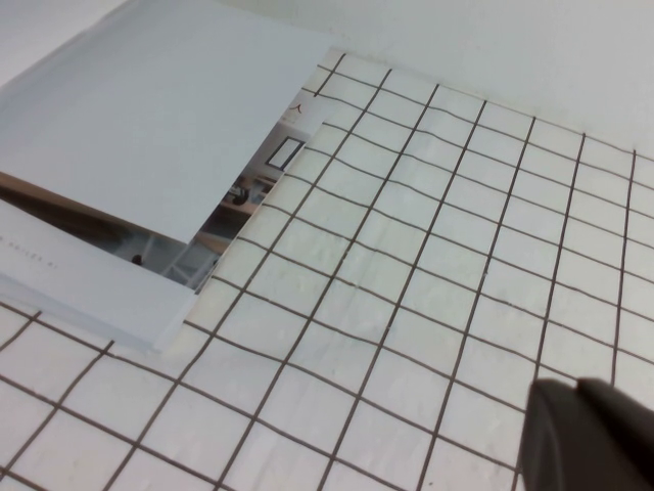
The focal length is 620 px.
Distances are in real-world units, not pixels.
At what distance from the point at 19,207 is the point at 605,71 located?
0.463 metres

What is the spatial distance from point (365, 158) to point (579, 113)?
210 millimetres

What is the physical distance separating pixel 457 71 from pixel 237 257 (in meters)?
0.297

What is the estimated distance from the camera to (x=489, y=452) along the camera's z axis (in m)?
0.346

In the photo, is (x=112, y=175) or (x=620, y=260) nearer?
(x=112, y=175)

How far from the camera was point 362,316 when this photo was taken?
39.1 centimetres

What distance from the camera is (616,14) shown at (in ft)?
1.610

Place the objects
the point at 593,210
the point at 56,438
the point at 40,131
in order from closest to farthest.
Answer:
the point at 56,438 → the point at 40,131 → the point at 593,210

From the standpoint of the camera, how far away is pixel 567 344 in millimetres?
405

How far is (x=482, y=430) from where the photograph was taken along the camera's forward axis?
1.160ft

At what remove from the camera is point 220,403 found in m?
0.336

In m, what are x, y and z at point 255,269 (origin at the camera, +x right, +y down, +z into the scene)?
(-0.045, 0.007, 0.401)

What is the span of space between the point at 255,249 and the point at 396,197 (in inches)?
4.84

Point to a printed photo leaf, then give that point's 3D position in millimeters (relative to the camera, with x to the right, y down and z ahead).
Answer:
(230, 219), at (-64, -27, 417)

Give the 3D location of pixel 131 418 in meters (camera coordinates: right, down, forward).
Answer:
(-0.100, 0.083, 0.324)

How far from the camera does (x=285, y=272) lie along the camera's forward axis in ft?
1.325

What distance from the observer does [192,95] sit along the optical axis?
18.54 inches

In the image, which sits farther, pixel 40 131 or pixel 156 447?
pixel 40 131
